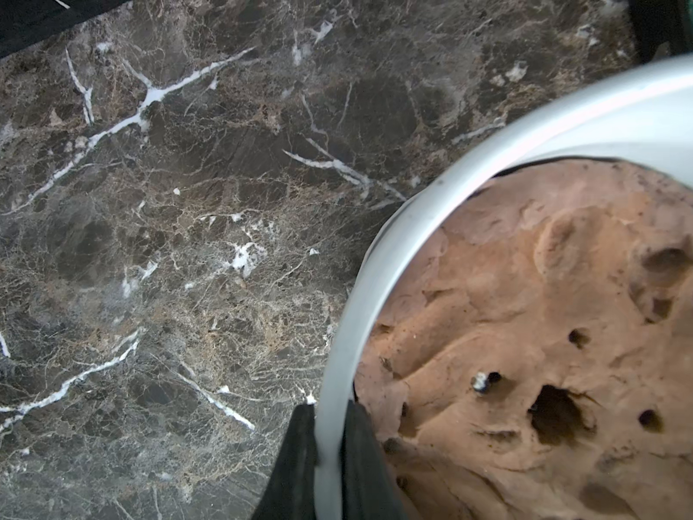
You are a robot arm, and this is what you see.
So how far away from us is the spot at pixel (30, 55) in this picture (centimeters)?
26.2
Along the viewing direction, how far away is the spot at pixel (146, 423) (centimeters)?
26.8
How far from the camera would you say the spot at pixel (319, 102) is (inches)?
9.7
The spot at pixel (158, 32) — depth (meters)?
0.252
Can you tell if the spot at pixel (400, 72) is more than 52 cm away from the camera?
no
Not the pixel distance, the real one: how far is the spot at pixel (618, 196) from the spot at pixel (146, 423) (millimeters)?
362
